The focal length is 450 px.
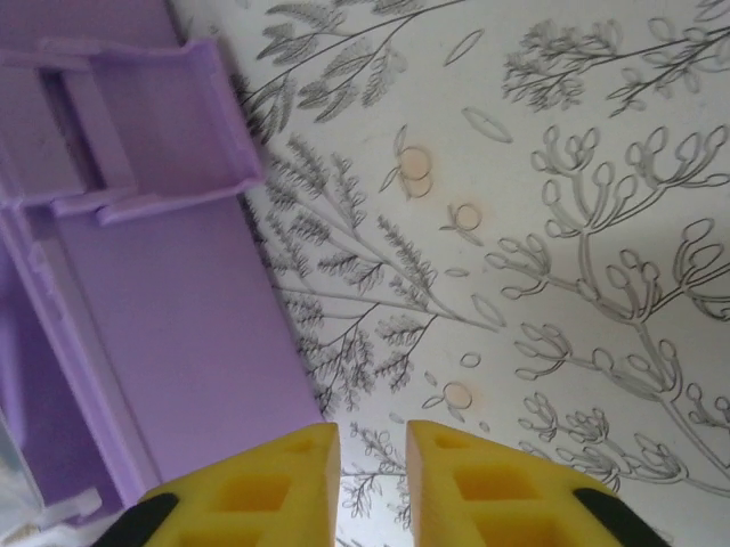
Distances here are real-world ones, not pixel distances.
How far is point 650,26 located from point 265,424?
149 millimetres

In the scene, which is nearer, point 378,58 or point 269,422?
point 378,58

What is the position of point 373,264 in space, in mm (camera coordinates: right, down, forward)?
(2, -3, 138)

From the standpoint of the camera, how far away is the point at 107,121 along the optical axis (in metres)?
0.120

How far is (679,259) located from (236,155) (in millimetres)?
127

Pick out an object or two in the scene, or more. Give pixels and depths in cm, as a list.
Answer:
- purple tray (194,319): 13.7 cm

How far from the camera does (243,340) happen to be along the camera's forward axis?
0.151 metres

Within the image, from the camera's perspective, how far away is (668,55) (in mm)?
82

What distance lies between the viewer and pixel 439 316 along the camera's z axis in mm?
129

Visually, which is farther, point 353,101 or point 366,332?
point 366,332

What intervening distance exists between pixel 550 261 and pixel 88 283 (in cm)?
11.6

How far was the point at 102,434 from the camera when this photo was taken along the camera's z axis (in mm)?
112

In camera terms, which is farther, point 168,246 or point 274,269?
point 274,269

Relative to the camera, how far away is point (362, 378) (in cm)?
15.6

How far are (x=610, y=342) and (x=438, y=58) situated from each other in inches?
3.11

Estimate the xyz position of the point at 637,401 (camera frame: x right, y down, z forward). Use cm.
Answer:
(6.3, 3.0, 10.4)

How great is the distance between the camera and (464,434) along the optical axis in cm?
8.2

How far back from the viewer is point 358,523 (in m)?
0.183
